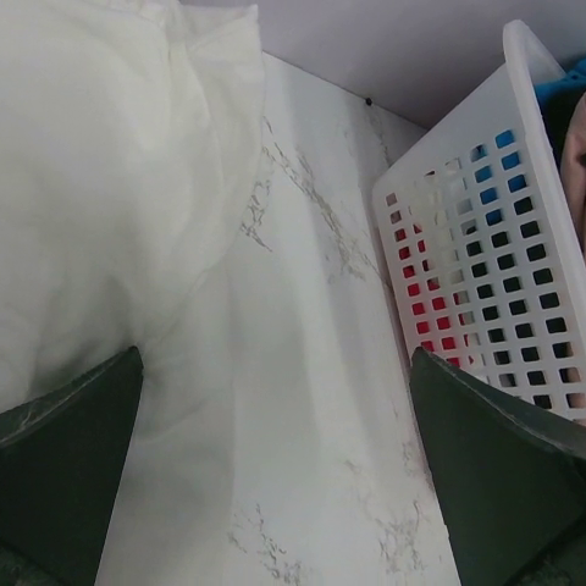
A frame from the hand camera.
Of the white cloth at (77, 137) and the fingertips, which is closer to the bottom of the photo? the fingertips
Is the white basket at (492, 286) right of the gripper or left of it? right
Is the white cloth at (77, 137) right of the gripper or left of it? left
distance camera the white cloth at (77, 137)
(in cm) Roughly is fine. 16
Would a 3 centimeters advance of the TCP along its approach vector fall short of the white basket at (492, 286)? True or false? true
